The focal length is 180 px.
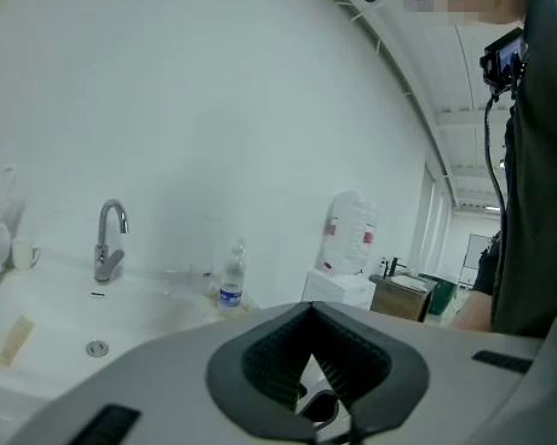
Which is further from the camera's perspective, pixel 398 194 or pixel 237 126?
pixel 398 194

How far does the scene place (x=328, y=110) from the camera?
93.2cm

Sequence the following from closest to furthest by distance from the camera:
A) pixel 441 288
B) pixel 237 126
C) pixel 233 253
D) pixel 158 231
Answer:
pixel 233 253 → pixel 158 231 → pixel 237 126 → pixel 441 288

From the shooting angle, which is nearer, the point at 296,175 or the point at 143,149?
the point at 143,149

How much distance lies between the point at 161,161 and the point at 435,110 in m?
3.078

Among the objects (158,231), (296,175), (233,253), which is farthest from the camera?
(296,175)

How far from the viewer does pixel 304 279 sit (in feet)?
3.414

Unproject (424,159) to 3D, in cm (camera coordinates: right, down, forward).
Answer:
(210.1, -93.4, 205.5)

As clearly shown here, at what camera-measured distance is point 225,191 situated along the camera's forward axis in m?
0.718

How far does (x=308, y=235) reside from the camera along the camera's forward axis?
99.8cm

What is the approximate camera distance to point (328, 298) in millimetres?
891

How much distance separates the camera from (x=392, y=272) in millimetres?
1647

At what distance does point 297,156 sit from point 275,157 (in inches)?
5.03

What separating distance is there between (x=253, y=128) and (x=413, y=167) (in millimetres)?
2075

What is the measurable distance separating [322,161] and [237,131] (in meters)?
0.496

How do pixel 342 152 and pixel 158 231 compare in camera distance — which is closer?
pixel 158 231

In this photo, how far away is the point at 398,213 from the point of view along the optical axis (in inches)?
66.37

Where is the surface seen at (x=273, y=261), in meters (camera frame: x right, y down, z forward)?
(-0.029, 0.194, 0.896)

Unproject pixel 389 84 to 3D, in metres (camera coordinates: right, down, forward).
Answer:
(1.021, -1.351, 1.281)

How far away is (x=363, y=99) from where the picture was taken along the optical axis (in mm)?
1095

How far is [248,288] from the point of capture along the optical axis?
84.4 centimetres

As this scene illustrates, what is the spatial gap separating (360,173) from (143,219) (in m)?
1.251

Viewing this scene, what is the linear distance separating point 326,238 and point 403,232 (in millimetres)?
1442
